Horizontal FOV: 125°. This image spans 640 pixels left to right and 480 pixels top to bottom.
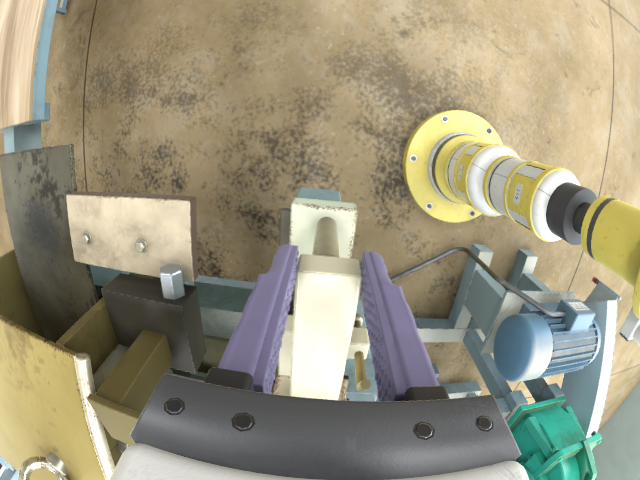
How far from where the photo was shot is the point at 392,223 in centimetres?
109.5

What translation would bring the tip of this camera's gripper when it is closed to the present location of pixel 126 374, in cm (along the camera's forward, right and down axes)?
(2.6, -16.9, 10.1)

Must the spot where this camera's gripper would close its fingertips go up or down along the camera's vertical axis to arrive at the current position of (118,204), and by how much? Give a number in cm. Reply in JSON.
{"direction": "up", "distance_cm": 4.7}

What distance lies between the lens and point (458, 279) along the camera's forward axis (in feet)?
3.856

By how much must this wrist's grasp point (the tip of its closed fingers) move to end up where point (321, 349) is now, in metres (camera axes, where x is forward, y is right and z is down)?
(0.002, -0.004, 0.054)

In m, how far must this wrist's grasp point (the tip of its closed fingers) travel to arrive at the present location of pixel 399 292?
0.054

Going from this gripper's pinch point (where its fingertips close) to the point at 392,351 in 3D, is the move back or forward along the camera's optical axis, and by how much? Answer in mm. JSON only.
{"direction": "back", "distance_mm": 79}

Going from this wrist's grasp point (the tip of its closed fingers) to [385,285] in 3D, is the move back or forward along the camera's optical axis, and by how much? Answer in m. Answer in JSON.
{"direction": "back", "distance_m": 0.040}

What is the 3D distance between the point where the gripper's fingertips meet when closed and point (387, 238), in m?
0.984

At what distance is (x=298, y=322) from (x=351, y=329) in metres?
0.031

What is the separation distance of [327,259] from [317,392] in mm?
97

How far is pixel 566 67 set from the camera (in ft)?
2.631

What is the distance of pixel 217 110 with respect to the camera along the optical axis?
0.957 m

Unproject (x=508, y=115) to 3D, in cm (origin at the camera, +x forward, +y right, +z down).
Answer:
(91.6, 73.8, -48.7)

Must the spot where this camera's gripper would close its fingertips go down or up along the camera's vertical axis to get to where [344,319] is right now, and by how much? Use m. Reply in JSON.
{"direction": "down", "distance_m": 0.032}

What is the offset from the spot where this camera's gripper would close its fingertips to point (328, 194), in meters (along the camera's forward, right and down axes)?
(0.238, 0.007, -0.076)

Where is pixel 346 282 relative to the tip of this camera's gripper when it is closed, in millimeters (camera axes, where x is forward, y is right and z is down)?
(-15, 9, 10)

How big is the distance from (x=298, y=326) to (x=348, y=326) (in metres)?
0.029

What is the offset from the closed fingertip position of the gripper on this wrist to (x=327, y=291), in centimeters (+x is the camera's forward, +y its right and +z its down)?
(-1.3, -0.1, 1.5)

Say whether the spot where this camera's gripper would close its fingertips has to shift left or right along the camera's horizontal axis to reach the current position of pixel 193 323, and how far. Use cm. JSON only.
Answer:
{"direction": "left", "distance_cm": 13.0}
